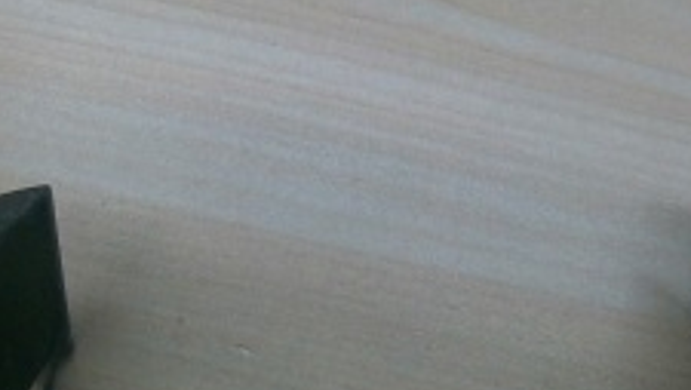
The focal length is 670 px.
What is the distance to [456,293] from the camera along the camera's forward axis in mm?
101

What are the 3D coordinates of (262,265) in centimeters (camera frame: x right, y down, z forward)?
(-1.3, 1.1, 10.2)

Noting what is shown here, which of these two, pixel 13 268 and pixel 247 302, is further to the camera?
pixel 247 302

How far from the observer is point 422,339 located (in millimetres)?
98

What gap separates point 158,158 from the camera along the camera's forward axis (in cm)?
10.9

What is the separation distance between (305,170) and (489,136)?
0.03 m

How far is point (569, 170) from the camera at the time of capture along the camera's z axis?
0.361 ft

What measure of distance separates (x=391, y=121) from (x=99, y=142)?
49 millimetres

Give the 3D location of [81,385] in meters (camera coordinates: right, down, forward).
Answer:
(-0.037, 0.027, 0.094)

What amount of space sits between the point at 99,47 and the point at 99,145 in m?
0.02

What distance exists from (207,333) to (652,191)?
0.07 m

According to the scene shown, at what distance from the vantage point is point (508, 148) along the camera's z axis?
0.365 ft

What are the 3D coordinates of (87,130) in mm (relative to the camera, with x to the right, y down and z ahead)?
(-44, -11, 111)

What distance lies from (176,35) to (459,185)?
2.26 inches

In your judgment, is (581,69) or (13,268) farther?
(581,69)

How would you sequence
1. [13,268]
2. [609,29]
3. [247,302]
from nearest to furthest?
[13,268]
[247,302]
[609,29]

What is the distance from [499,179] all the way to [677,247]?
0.03 metres

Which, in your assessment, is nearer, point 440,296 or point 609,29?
point 440,296

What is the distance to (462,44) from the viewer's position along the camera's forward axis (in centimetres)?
12.0

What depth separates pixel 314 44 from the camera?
11.9 cm

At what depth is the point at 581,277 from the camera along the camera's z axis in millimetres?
102

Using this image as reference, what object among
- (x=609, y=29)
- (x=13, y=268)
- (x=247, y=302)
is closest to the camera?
(x=13, y=268)

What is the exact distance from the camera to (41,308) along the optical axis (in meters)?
0.08
